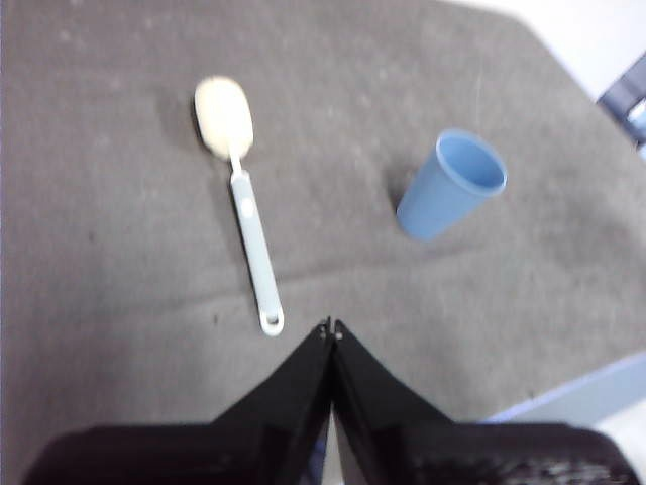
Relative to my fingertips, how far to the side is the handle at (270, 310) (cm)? Left 5.2 centimetres
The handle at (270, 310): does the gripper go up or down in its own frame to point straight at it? Down
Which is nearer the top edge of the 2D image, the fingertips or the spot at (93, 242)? The spot at (93, 242)
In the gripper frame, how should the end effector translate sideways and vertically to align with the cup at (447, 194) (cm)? Right 11.6 centimetres, down 4.2 centimetres
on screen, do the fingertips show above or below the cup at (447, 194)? Below
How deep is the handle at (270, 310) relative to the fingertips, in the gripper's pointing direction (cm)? 23.2 centimetres
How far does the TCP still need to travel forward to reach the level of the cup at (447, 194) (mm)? 329 millimetres
